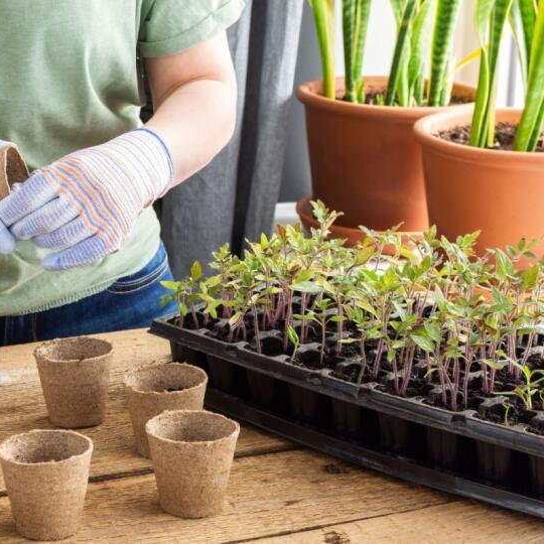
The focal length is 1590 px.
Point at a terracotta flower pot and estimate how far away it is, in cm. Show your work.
Pixel: (367, 157)
Opposite edges: (318, 81), (411, 230)
Span in pixels = sqrt((411 - 318)^2 + (230 - 81)^2) = 176 px
Real span: about 21.9 cm
Depth = focal length * real span / span in pixels = 1590 * 21.9 / 176 = 197.8 cm
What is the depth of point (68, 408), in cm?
137.5
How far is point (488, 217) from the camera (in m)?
1.75
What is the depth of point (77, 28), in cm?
153.4
